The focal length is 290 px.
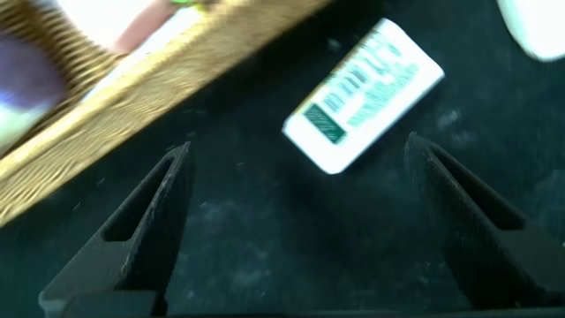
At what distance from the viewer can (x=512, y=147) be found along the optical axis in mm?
178

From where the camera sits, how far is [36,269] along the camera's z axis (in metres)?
0.23

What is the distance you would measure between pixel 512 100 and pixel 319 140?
0.13 meters

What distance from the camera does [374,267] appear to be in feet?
0.64

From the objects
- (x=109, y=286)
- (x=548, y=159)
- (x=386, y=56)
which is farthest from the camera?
(x=548, y=159)

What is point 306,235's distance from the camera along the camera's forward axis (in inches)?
7.82

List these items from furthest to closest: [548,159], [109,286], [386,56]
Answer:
[548,159] → [386,56] → [109,286]

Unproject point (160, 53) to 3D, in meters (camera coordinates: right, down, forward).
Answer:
(-0.055, -0.049, 0.133)

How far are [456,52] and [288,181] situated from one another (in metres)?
0.14

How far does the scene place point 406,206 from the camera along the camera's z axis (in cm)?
18.9

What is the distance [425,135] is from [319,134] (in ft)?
0.26

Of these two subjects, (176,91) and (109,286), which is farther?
(176,91)

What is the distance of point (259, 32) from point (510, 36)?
155mm

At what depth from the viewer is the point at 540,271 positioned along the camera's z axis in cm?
6.1

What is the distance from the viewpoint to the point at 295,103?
194mm

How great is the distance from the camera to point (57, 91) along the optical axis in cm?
18.6

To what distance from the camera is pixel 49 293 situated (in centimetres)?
6.4

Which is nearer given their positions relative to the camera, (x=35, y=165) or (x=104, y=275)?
(x=104, y=275)

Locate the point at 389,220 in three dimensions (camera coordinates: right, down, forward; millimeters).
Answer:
(76, 42, 191)

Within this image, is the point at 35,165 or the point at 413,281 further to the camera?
the point at 413,281

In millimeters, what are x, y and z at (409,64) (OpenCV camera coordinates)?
(68, -48, 146)

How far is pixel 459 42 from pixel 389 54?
0.07 metres

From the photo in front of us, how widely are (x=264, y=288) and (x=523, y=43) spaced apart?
0.23 metres
